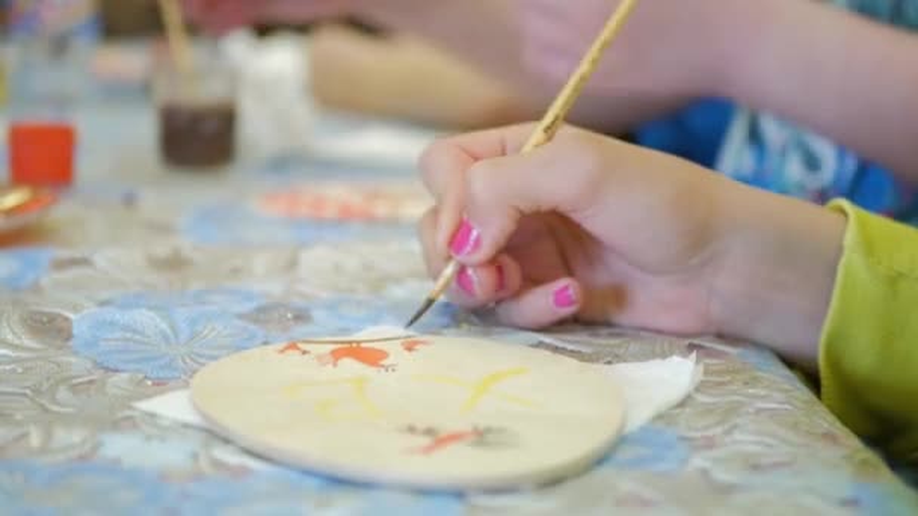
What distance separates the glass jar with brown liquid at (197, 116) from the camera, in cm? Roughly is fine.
The camera is 152 cm from the glass jar with brown liquid at (197, 116).

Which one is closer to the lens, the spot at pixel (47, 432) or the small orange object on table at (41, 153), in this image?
The spot at pixel (47, 432), I think.

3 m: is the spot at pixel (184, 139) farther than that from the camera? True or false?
false

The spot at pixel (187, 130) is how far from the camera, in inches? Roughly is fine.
Around 60 in.

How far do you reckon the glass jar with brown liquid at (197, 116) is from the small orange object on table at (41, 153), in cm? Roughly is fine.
~15 cm

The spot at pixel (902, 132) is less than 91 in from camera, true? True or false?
true

